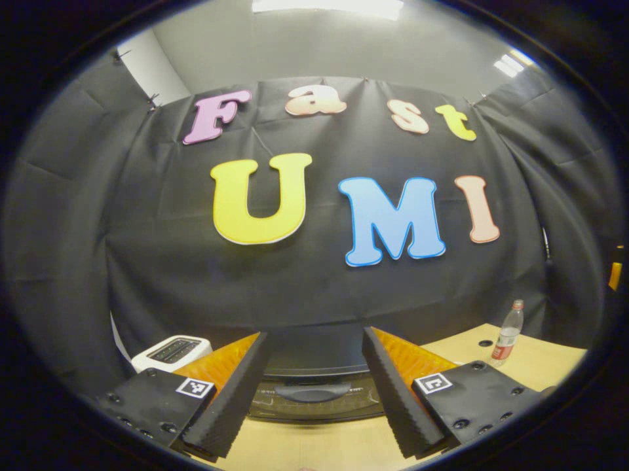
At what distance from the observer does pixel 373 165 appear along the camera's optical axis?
69.2 cm

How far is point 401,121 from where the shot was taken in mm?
745

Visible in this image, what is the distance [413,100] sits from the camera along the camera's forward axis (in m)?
0.78

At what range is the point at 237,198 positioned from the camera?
64.4cm

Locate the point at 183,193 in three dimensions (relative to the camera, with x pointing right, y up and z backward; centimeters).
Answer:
(-47.3, 17.5, -64.2)

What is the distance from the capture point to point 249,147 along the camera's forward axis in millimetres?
698

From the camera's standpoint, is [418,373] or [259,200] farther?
[259,200]

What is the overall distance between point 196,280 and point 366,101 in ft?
3.55

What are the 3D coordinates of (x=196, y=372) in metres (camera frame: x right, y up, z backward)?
(-0.061, -0.081, -0.073)

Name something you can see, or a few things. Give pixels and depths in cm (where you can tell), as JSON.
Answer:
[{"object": "bottle", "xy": [506, 333]}, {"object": "table", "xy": [309, 449]}, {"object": "white toaster", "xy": [171, 351], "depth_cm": 34.1}, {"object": "oven", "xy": [316, 392], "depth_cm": 23.3}]

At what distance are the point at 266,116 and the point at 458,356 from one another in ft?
4.08

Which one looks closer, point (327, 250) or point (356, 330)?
point (356, 330)

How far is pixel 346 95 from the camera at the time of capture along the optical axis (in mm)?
770

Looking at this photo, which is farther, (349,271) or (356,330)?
(349,271)

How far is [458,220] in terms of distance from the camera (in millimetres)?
659

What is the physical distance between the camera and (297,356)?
345 millimetres

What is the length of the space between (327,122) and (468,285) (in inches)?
35.64

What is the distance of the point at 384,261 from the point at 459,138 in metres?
0.83
